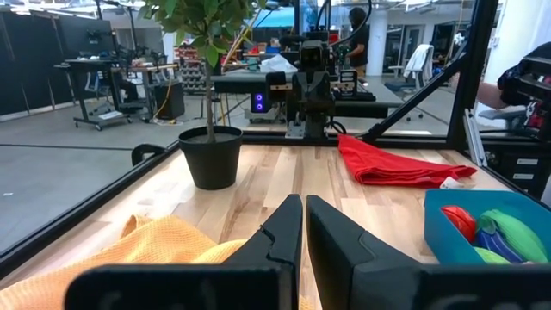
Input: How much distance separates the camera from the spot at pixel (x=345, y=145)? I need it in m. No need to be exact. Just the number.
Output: 0.70
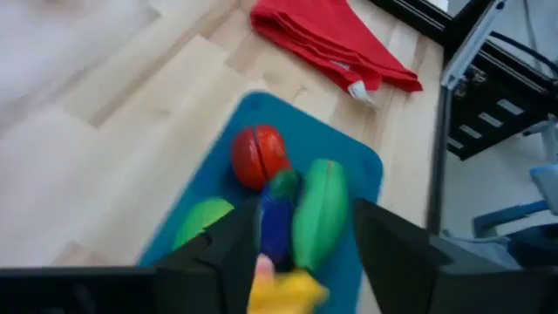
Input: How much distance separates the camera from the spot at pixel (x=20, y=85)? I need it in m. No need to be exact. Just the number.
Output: 0.23
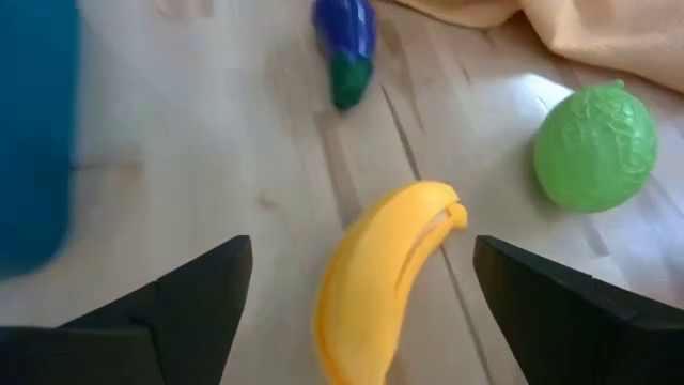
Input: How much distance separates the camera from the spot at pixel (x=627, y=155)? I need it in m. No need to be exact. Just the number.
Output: 0.15
